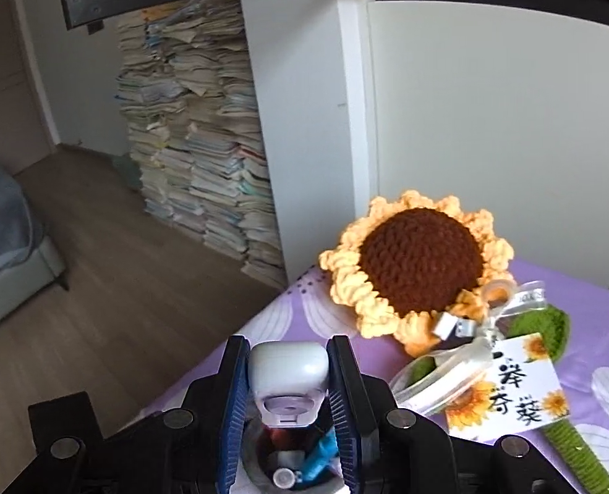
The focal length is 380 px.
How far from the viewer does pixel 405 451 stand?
0.07 m

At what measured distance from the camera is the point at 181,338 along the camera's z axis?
1.07 m

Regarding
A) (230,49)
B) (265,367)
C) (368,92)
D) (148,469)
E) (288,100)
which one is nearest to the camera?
(148,469)

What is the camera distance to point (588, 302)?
13.89 inches

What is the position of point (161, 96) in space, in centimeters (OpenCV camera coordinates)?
(-46.7, -49.8, 112.0)

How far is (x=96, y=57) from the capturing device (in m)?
1.88

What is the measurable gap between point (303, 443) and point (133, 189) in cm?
203.4

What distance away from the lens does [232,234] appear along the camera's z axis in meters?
1.29

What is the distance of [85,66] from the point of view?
202.3cm

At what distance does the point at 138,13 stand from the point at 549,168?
1.23 metres

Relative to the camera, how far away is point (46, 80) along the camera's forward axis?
262.6 centimetres

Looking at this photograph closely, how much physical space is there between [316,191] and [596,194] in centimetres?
55.4

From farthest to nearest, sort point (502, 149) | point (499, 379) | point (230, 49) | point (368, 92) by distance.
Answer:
point (230, 49)
point (368, 92)
point (502, 149)
point (499, 379)

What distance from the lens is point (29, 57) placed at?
8.296ft

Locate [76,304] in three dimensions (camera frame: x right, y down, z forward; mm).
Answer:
(-840, 214, 1217)

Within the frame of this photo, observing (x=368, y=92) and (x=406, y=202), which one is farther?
(x=368, y=92)

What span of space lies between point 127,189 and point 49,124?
1.97 m

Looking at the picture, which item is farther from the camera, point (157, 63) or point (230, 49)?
point (157, 63)

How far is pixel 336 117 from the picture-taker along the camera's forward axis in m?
0.67

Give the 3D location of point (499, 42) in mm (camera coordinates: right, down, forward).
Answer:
(301, -311, 466)

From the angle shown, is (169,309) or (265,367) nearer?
(265,367)

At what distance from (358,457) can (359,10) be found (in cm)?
68.2

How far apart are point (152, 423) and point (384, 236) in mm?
338
